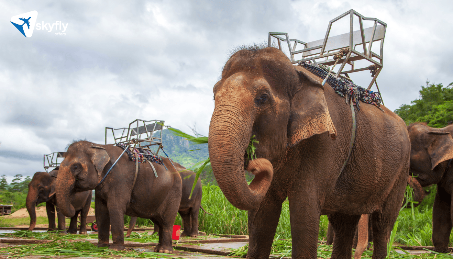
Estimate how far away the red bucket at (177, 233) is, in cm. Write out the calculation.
Edge pixels: (176, 225), (176, 240)
Real size: about 28.2 cm
Size in pixels = 240 - 225 = 15 px
Focal length: about 360 px
Depth = focal length * real size / size in pixels = 360 * 28.2 / 15 = 676.8 cm
